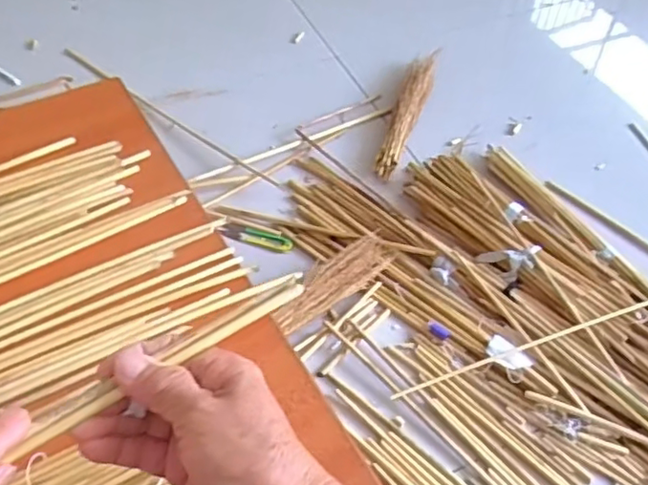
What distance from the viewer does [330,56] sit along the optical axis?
1.251 metres

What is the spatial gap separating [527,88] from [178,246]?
0.861 metres

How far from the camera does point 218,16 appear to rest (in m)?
1.324

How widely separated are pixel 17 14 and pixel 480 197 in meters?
1.024

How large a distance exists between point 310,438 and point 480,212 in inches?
21.70

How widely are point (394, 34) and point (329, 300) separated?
31.30 inches

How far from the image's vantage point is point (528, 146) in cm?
117.4

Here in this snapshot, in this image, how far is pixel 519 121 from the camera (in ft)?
3.849

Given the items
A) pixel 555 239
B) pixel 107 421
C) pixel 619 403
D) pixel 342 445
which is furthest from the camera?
pixel 555 239

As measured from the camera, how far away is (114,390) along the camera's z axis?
1.073ft

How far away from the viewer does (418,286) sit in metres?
0.900

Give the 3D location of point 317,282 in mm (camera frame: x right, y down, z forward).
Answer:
(-9, 55, 857)

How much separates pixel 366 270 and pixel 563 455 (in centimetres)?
35.0

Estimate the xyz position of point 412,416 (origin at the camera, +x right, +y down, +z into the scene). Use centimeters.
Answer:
(11.3, 22.3, 79.0)

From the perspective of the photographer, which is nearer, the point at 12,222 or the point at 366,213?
the point at 12,222

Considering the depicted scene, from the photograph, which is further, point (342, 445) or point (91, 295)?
point (91, 295)

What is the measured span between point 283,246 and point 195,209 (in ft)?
0.880

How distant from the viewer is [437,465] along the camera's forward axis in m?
0.751

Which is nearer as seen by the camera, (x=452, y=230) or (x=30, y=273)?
(x=30, y=273)

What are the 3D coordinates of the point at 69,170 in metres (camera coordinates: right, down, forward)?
(-0.289, -0.082, 0.700)

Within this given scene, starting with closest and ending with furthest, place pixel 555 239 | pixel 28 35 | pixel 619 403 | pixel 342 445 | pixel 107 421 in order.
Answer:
pixel 107 421 → pixel 342 445 → pixel 619 403 → pixel 555 239 → pixel 28 35

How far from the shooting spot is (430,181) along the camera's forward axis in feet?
3.394

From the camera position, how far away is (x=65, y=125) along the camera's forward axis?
0.762m
